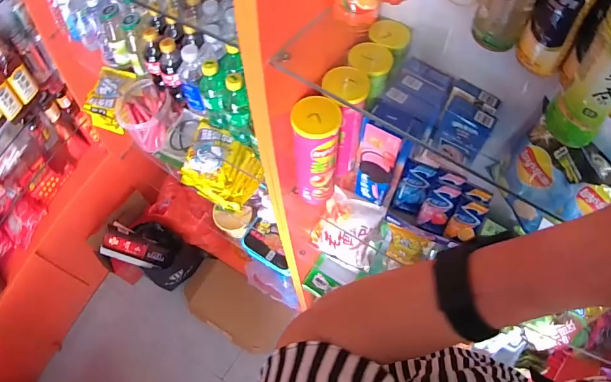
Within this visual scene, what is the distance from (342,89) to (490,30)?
22.4cm

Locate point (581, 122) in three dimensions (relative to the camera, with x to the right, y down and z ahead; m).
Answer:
(0.283, -0.066, 0.339)

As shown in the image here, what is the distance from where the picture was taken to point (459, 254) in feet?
0.777

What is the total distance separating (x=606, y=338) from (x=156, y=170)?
1.686 m

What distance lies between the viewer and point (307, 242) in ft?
3.510

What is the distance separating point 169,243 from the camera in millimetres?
1670

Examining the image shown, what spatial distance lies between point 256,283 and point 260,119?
130.0 centimetres

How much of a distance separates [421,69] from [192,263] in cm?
151.7

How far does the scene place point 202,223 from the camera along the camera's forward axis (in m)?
1.612

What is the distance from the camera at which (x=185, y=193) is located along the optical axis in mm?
1711

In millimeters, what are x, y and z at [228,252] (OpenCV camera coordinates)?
(-339, 266, 1713)

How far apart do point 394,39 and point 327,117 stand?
7.68 inches

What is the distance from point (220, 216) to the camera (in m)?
1.336

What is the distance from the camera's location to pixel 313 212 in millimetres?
1010

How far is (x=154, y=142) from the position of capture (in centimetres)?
114.7

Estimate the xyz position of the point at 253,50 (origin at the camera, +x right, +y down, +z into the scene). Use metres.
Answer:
(-0.060, -0.148, 0.412)

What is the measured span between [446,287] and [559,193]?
470 mm

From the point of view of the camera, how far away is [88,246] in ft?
5.400
